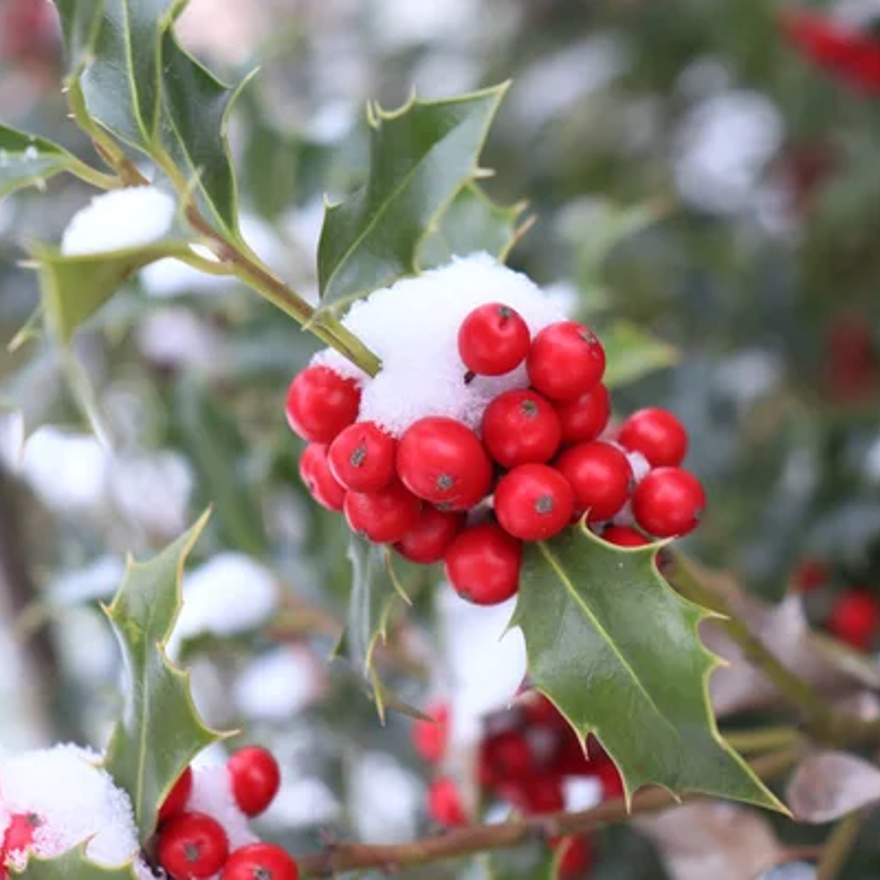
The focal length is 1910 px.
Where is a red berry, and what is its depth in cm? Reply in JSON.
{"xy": [445, 463], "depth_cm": 18.0}
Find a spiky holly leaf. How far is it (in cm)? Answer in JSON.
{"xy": [155, 683], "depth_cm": 19.0}
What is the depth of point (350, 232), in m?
0.185
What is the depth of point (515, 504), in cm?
18.3
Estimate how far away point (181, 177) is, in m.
0.187
